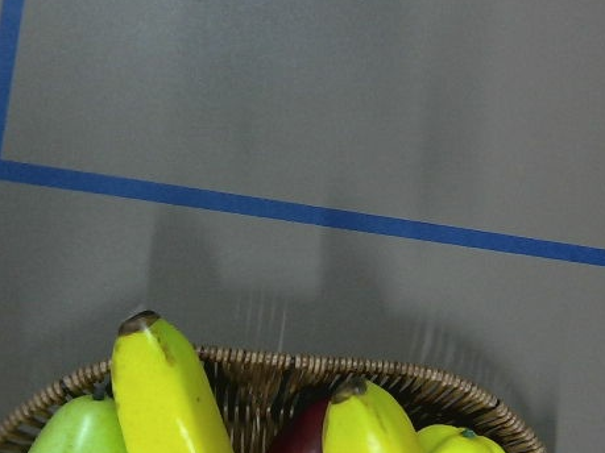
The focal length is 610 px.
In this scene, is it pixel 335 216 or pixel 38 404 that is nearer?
pixel 38 404

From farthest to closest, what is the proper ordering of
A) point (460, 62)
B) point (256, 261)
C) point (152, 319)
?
point (460, 62), point (256, 261), point (152, 319)

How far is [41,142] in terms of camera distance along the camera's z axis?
1.022 feet

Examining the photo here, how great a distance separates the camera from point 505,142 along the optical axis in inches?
13.84

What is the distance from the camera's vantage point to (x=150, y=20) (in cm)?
32.2

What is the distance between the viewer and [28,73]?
0.312m

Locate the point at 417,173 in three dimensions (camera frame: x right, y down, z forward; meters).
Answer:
(0.064, -0.030, 0.342)

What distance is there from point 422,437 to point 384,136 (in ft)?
0.530

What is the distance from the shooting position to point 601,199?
1.184 feet

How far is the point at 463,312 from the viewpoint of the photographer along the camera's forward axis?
13.57 inches

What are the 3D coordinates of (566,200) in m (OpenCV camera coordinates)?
(0.156, -0.015, 0.357)

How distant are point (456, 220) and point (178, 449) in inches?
7.71

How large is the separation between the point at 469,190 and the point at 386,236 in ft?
0.183

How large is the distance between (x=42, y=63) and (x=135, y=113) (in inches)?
1.99

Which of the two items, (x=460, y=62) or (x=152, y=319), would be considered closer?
(x=152, y=319)

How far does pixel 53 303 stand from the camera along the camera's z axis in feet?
1.016

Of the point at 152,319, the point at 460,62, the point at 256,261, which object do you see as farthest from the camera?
the point at 460,62

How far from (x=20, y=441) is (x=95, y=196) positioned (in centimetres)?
12.2

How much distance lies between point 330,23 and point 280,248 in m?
0.126

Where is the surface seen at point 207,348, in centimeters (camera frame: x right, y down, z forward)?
(-4.4, 5.6, 27.9)

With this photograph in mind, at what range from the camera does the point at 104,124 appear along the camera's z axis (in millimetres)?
317

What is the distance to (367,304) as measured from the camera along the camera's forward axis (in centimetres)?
33.5
